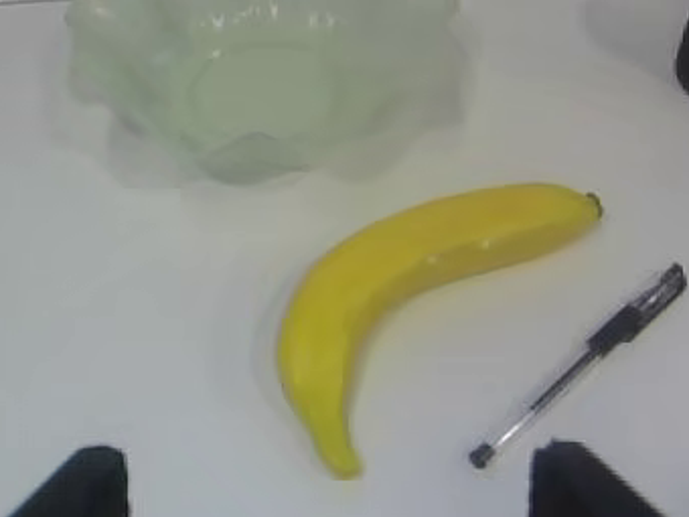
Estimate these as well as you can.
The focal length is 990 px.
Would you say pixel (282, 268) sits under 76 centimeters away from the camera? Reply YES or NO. YES
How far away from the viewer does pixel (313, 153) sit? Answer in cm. 54.8
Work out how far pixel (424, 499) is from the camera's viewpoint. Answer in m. 0.425
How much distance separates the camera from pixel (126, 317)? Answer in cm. 48.6
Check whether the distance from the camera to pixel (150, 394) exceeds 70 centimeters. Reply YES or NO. NO
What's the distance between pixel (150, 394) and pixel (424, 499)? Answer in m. 0.134
